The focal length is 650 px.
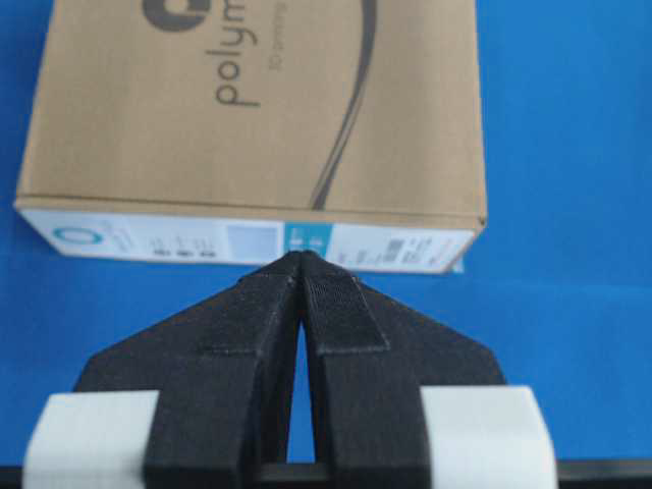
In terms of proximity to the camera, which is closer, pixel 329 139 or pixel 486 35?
pixel 329 139

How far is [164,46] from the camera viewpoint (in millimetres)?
299

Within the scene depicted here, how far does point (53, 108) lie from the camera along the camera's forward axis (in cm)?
28.9

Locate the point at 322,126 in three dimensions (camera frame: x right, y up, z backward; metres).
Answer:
(0.004, 0.051, -0.292)

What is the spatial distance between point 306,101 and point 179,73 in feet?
0.193

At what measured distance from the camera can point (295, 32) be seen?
304mm

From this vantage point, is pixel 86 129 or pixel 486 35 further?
pixel 486 35

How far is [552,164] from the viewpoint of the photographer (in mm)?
382

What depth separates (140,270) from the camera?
13.53 inches

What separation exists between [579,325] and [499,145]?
0.113m

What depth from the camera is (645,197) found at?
379 mm

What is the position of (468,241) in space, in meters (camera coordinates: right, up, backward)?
(0.071, -0.001, -0.299)

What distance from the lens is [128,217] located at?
28.5 cm

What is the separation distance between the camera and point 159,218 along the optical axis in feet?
0.931

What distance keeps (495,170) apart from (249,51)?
16.3cm

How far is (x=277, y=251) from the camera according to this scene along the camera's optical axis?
1.049 feet

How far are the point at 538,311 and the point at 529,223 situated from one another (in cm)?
5.1

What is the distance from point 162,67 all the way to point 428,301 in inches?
7.07

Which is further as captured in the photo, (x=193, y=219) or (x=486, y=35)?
(x=486, y=35)

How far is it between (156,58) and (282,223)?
97 millimetres

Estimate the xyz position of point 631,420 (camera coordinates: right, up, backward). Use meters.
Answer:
(0.164, -0.093, -0.333)
